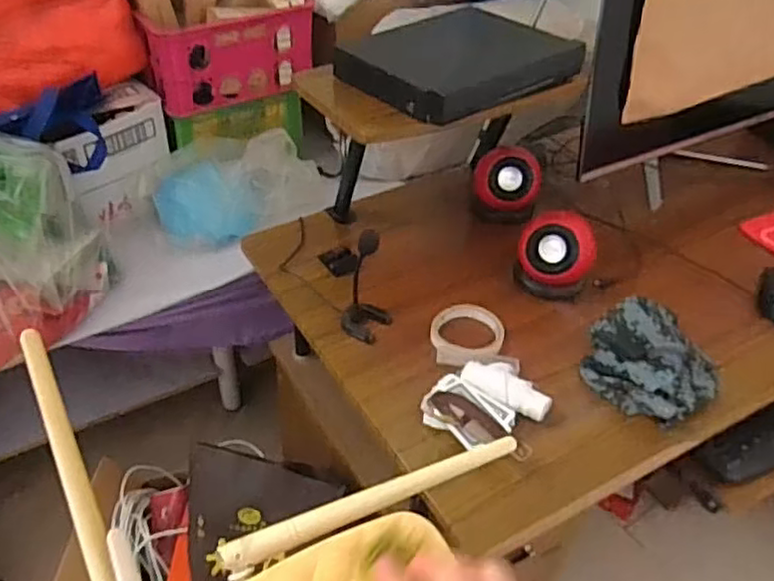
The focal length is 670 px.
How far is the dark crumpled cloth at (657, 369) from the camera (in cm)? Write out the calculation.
Opposite edges: (605, 313), (688, 418)
True size ~ 16.4 cm
Apparent size = sqrt((688 - 605)**2 + (418 - 313)**2) = 134 px
Depth = focal length * true size / apparent size = 670 * 16.4 / 134 = 82.0 cm
